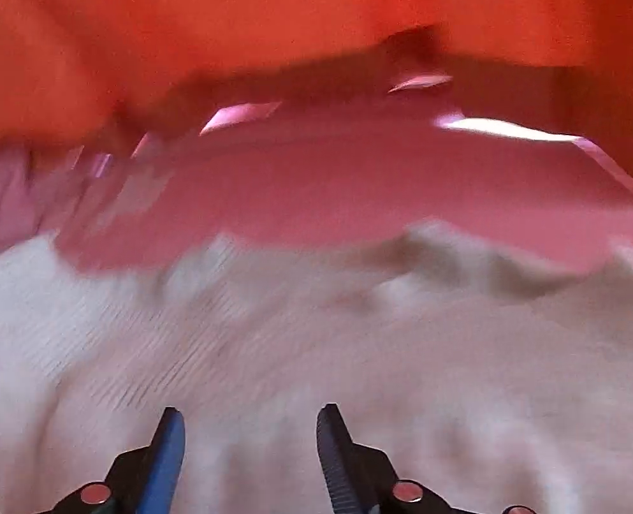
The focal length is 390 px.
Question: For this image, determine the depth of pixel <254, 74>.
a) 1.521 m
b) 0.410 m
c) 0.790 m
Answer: b) 0.410 m

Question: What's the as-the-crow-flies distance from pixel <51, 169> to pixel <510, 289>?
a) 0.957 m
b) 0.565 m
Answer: b) 0.565 m

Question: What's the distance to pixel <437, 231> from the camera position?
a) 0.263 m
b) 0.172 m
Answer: a) 0.263 m

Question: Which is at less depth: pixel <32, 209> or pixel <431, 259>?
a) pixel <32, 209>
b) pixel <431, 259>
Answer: b) pixel <431, 259>

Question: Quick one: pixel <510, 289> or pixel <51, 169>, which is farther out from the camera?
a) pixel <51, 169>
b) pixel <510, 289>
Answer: a) pixel <51, 169>

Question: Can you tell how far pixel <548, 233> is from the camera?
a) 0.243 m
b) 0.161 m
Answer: a) 0.243 m

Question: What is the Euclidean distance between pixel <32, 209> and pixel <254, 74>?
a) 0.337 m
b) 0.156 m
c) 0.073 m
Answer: a) 0.337 m

